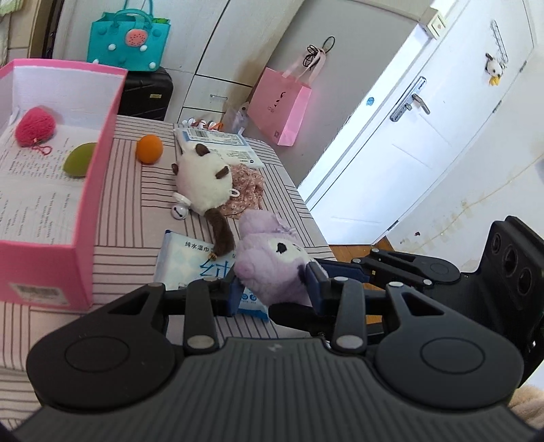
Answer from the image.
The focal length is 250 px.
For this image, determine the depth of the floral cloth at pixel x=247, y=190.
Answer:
0.345 m
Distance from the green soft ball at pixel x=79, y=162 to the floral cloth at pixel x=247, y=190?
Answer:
0.227 m
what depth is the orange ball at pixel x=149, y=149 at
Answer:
0.313 m
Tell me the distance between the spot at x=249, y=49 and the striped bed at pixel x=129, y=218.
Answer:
1.131 m
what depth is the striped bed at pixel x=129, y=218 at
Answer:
0.260 m
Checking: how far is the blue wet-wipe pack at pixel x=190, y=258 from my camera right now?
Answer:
0.255 m
